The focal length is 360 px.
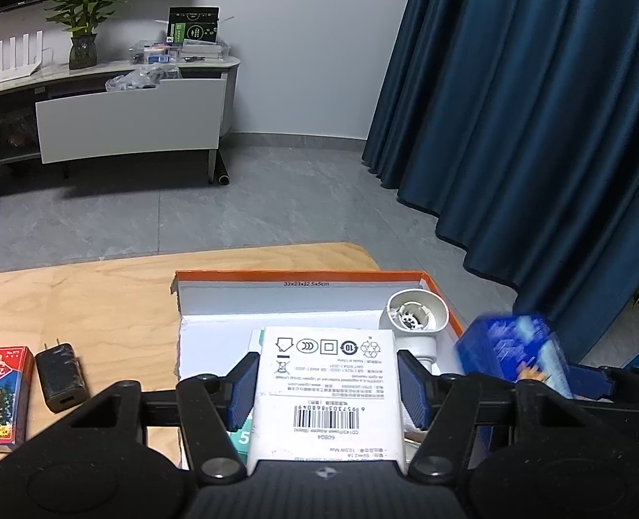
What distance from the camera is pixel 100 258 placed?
86.8 centimetres

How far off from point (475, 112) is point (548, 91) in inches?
14.24

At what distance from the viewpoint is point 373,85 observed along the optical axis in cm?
157.2

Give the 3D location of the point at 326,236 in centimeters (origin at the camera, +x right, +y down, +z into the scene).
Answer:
(2.4, -7.3, 115.3)

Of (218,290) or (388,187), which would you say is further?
(388,187)

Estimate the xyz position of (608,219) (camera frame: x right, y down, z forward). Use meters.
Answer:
(0.762, -0.120, 0.727)

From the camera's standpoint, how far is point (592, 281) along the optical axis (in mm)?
734

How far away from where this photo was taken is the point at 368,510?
4.7 cm

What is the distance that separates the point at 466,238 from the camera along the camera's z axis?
48.20 inches

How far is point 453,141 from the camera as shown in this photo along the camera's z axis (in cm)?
123.8

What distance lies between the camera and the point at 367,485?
52 mm

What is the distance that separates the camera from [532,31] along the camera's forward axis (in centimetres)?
79.7

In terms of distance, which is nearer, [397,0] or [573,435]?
[573,435]

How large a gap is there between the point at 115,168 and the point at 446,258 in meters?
1.303

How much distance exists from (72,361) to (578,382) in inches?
13.38

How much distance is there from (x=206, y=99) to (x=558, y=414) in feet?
3.647

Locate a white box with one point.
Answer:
(328, 397)

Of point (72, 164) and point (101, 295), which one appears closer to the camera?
point (101, 295)
